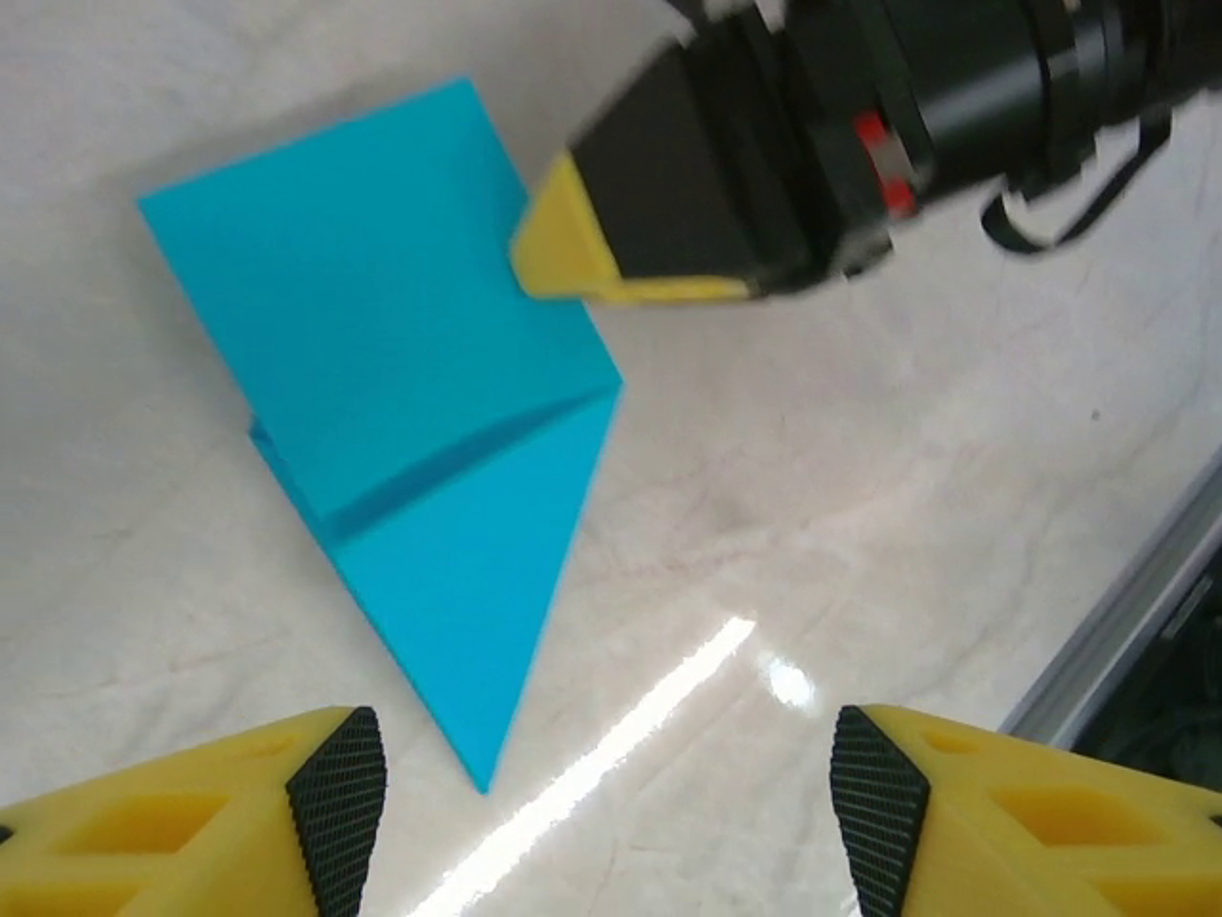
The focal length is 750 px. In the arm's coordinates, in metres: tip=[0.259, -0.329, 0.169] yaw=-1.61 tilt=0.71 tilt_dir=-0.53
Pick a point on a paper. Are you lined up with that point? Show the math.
Paper: pixel (382, 325)
Spot straight below the gripper: (433, 657)
Offset right in the picture ~ -0.019 m
Offset up in the picture ~ 0.090 m
Picture right, in the arm's axes = (cos(yaw), sin(yaw)) = (cos(-1.61), sin(-1.61)) = (-0.039, -0.999)
Picture up, in the arm's axes = (-sin(yaw), cos(yaw)) = (0.999, -0.039)
Move = offset right * picture right + offset up * picture up = -0.019 * (-0.039, -0.999) + 0.090 * (0.999, -0.039) = (0.091, 0.015) m
Target = tip + move = (0.259, -0.329) + (0.091, 0.015) = (0.350, -0.314) m
Distance to move = sqrt(0.091**2 + 0.015**2) = 0.092 m
Lined up (within 0.02 m)? 0.092 >= 0.02, so no
